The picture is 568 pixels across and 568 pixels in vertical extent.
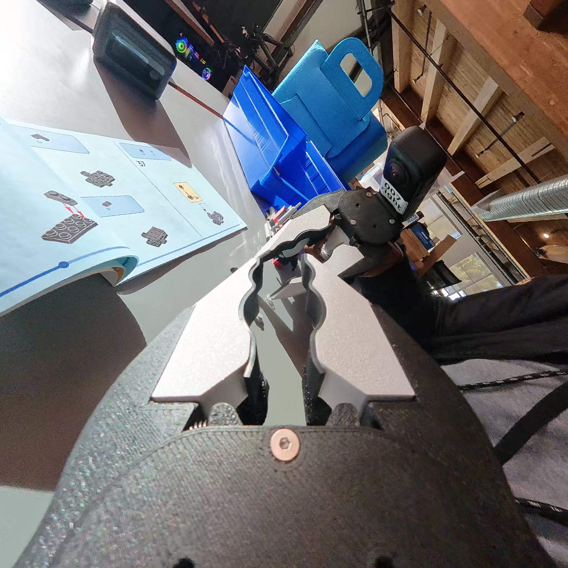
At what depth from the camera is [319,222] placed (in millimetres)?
253

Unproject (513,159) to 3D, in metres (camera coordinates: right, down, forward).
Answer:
(4.321, -2.346, 4.495)

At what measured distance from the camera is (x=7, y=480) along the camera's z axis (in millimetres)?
81

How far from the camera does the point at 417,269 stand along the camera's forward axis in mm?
1768

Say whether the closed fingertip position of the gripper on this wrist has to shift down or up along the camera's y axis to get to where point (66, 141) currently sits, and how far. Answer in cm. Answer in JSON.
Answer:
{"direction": "up", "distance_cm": 9.0}

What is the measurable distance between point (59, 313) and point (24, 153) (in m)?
0.08

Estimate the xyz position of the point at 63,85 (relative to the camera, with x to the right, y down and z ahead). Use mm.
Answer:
(-196, -177, 212)

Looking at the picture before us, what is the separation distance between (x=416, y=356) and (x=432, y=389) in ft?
0.04

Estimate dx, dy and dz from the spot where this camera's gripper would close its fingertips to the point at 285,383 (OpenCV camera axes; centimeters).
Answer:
(0.1, 10.1, 5.2)

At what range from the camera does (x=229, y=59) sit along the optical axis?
2.85 m

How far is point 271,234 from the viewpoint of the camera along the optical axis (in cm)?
33.3

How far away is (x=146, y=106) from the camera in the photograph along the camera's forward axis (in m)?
0.30

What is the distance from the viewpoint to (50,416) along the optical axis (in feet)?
0.32

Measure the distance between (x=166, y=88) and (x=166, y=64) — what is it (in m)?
0.10

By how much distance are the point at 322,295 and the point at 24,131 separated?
222 mm

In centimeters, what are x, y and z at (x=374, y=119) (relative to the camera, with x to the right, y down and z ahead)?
(23.8, -43.5, 63.0)

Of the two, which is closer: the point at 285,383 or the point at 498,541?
the point at 498,541

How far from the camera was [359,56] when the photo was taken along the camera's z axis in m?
0.59

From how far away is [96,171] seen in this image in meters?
0.18

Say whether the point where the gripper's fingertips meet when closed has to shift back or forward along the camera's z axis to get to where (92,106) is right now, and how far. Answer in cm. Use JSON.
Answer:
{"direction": "forward", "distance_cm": 7.1}

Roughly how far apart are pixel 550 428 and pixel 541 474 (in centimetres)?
3.9

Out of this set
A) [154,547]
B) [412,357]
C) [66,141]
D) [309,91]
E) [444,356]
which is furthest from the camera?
[309,91]

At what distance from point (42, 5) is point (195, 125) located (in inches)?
7.04

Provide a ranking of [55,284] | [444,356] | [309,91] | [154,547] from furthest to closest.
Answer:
1. [309,91]
2. [444,356]
3. [55,284]
4. [154,547]

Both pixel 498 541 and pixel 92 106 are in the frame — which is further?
pixel 92 106

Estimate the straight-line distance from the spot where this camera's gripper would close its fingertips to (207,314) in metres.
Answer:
0.07

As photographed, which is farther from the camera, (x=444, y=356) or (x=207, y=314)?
(x=444, y=356)
